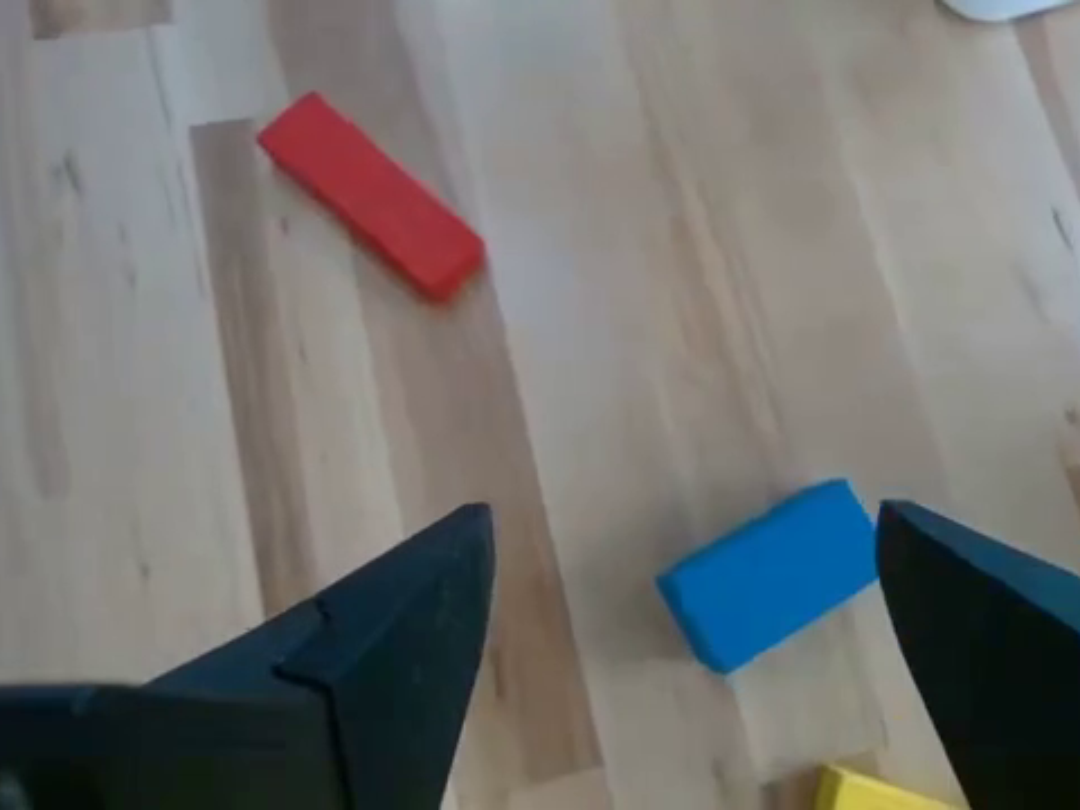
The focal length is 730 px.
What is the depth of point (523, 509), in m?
0.228
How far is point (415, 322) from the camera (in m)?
0.237
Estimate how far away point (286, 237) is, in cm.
23.7
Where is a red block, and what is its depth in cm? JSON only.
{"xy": [322, 149], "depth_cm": 23.0}
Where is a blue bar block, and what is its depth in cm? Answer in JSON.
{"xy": [786, 565], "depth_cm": 20.6}
